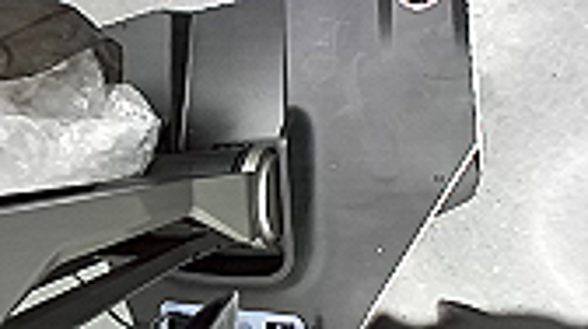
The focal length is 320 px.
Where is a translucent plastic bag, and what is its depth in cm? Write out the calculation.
Pixel: (82, 124)
Endpoints: (66, 61), (83, 178)
Span in pixels = √((83 − 66)² + (178 − 61)²) = 118 px
True span ≈ 12.0 cm
Distance = focal length × true span / span in pixels = 320 × 12.0 / 118 = 32.5 cm
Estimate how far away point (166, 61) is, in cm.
49.1
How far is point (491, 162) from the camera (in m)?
0.607
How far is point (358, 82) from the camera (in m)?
0.392
